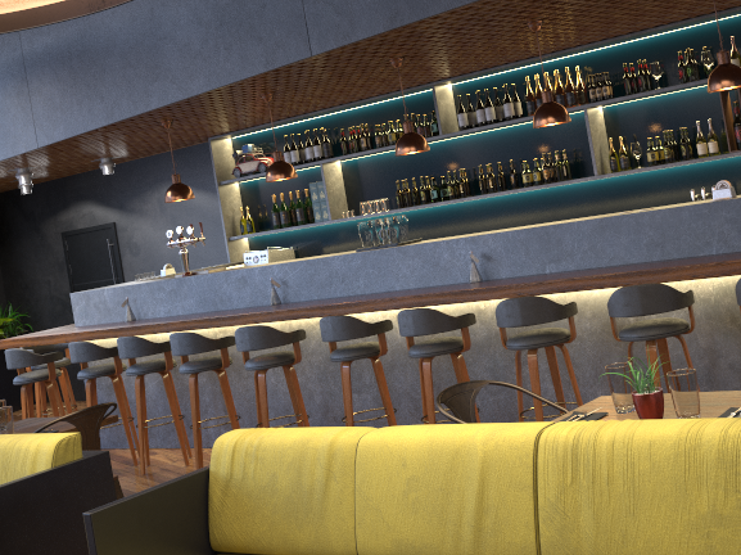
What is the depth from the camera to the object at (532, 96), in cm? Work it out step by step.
Opposite edges: (526, 76), (534, 118)
Actual size across the view ≈ 36.0 cm
Size in the image = √((534 - 526)² + (118 - 76)²) = 43 px
Focal length ≈ 1140 px
Distance from the camera = focal length × actual size / size in the image = 1140 × 36.0 / 43 = 954.4 cm
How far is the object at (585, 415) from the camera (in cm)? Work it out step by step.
Opposite edges: (556, 418), (606, 415)
Actual size across the view ≈ 19.0 cm
Size in the image = √((606 - 556)² + (418 - 415)²) = 50 px
Distance from the camera = focal length × actual size / size in the image = 1140 × 19.0 / 50 = 433.2 cm
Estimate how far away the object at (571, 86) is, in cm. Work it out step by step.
Opposite edges: (566, 67), (573, 106)
Actual size across the view ≈ 32.7 cm
Size in the image = √((573 - 566)² + (106 - 67)²) = 40 px
Distance from the camera = focal length × actual size / size in the image = 1140 × 32.7 / 40 = 932.0 cm
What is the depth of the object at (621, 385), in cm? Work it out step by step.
Opposite edges: (614, 363), (623, 414)
Actual size across the view ≈ 19.6 cm
Size in the image = √((623 - 614)² + (414 - 363)²) = 52 px
Distance from the camera = focal length × actual size / size in the image = 1140 × 19.6 / 52 = 429.7 cm
